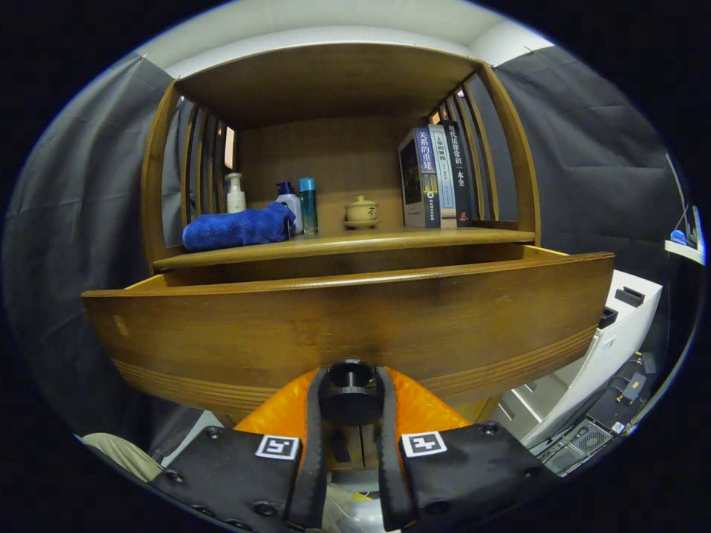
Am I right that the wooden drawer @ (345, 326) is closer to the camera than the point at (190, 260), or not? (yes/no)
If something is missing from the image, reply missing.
Yes
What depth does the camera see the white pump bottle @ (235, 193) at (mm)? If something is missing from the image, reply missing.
About 495 mm
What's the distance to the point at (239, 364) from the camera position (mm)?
About 137 mm
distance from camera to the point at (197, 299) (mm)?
About 127 mm
